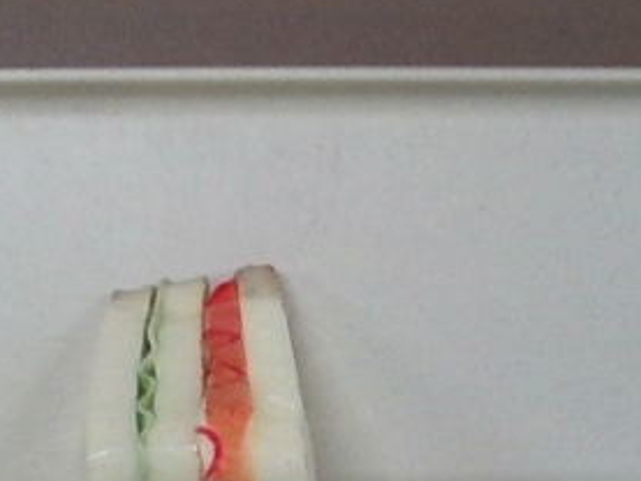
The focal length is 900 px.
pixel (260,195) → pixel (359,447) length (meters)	0.076
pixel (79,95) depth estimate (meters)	0.253
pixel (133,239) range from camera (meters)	0.250
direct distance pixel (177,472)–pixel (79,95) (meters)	0.121
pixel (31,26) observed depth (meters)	0.255
